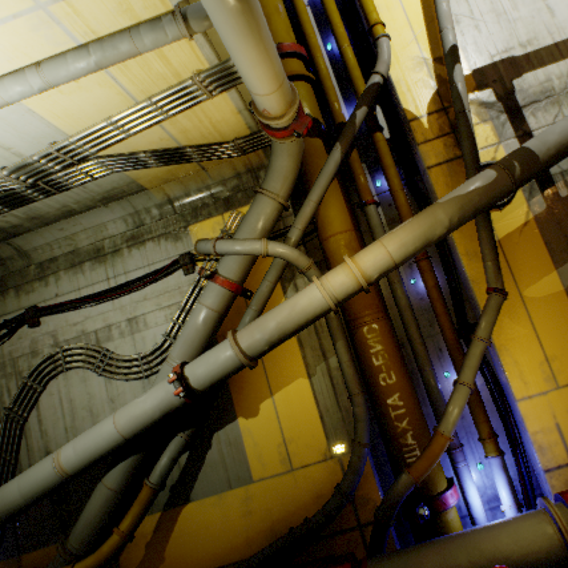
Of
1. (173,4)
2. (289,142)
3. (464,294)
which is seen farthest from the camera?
(464,294)

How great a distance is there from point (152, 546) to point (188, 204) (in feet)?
18.7

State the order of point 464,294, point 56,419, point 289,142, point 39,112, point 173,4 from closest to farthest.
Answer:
1. point 173,4
2. point 39,112
3. point 289,142
4. point 464,294
5. point 56,419

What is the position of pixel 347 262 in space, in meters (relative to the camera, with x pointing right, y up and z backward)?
(0.92, 0.29, -5.83)

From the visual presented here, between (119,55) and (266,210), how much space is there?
9.57ft

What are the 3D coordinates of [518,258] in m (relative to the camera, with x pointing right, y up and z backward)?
(3.79, 0.41, -6.43)

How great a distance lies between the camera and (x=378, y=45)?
7.21 meters

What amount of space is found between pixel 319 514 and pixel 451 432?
7.58 ft

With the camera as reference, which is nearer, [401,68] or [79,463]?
[79,463]

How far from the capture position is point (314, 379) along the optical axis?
693 centimetres

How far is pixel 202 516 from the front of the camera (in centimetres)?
702

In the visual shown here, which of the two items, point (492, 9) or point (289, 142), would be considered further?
point (492, 9)

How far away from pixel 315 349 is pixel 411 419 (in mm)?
1861

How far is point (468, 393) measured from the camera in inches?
232

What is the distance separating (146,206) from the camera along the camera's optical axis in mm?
8054

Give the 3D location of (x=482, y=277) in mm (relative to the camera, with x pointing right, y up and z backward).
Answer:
(3224, 106, -6525)

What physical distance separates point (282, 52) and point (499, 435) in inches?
296

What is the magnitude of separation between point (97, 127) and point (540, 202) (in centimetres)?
660

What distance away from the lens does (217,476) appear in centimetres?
707

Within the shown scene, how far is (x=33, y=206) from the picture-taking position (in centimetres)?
742

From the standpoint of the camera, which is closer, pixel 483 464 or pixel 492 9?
pixel 483 464

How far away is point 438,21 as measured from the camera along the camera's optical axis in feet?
22.8

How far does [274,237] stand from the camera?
738 cm
